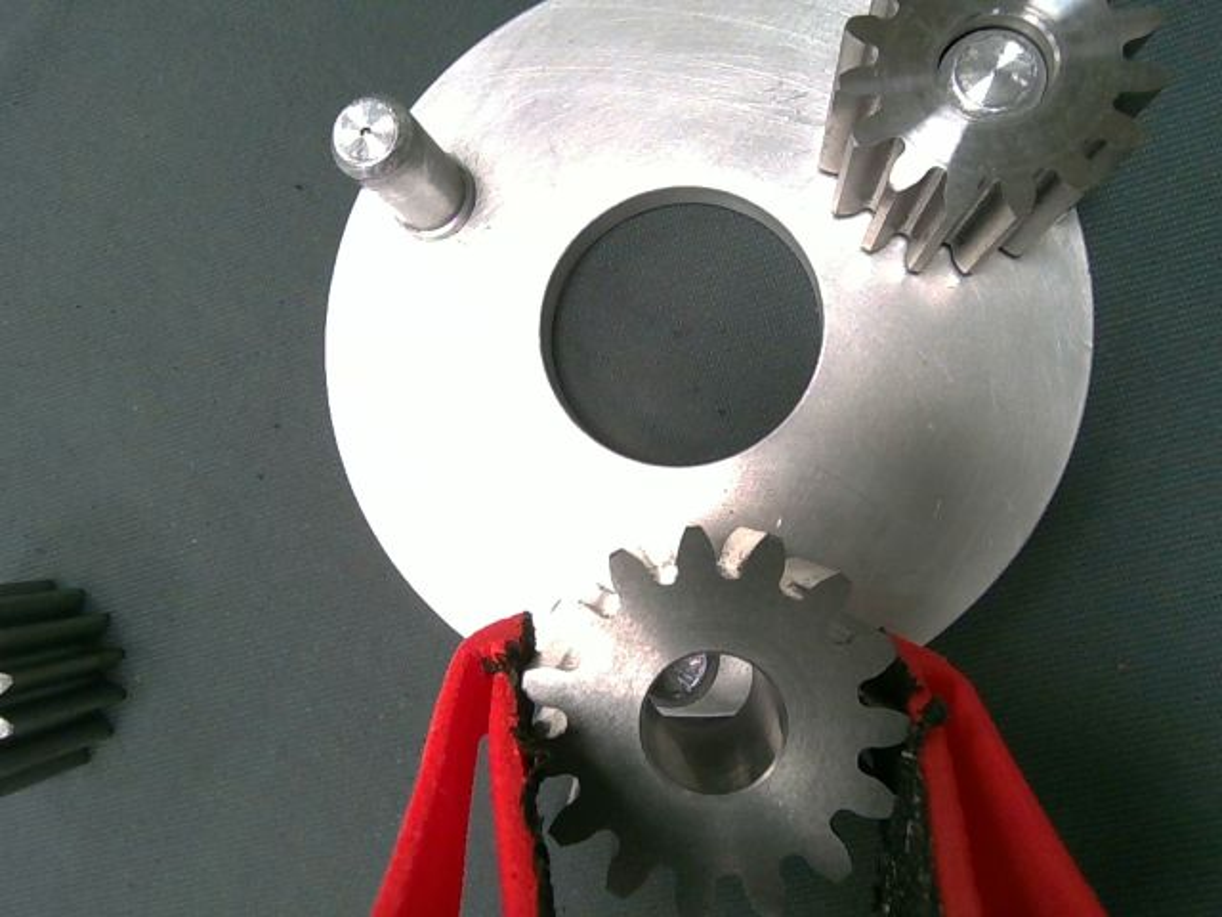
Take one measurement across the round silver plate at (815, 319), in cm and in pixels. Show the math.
True size ≈ 12.9 cm
Endpoints: (331, 311), (1091, 324)
Apparent size = sqrt((1091 - 331)^2 + (324 - 311)^2) = 760 px
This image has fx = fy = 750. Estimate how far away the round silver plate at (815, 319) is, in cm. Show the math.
Distance from the camera = focal length * true size / apparent size = 750 * 12.9 / 760 = 12.7 cm
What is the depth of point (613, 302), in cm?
13.6
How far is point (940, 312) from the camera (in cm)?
12.0
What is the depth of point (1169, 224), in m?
0.12
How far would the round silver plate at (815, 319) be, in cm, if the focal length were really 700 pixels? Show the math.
Distance from the camera = focal length * true size / apparent size = 700 * 12.9 / 760 = 11.9 cm
